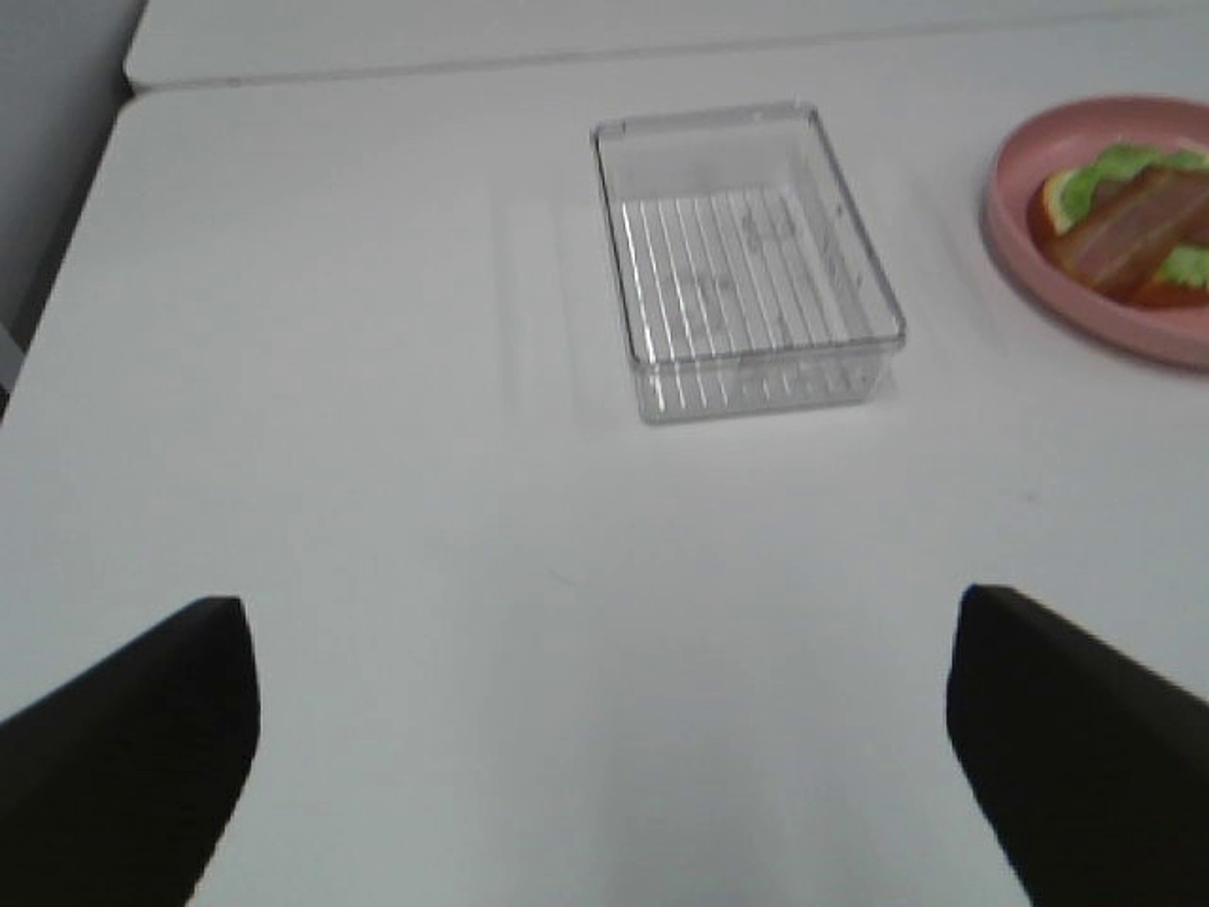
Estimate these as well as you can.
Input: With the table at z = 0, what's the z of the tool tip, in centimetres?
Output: 26.3 centimetres
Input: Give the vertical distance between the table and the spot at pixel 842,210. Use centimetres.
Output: 4.4 centimetres
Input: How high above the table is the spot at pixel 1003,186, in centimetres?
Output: 1.6 centimetres
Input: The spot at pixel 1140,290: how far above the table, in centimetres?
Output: 1.9 centimetres
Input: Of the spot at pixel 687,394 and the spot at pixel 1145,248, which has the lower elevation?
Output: the spot at pixel 687,394
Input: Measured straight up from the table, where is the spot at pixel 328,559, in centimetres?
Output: 0.0 centimetres
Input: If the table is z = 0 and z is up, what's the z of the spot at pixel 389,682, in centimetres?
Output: 0.0 centimetres
